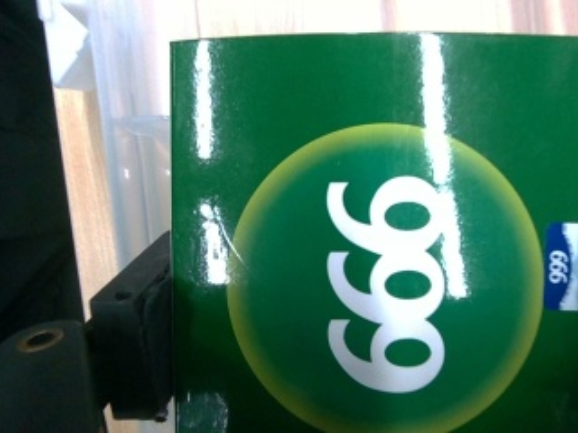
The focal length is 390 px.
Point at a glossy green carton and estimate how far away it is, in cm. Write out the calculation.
Position in the image: (383, 154)
Endpoints: (174, 233), (546, 233)
Size in pixels = 546 − 174 = 372 px
True size ≈ 6.6 cm
Distance = focal length × true size ÷ size in pixels = 390 × 6.6 ÷ 372 = 6.9 cm
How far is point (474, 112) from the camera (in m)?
0.067
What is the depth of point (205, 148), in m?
0.068
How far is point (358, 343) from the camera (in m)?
0.069
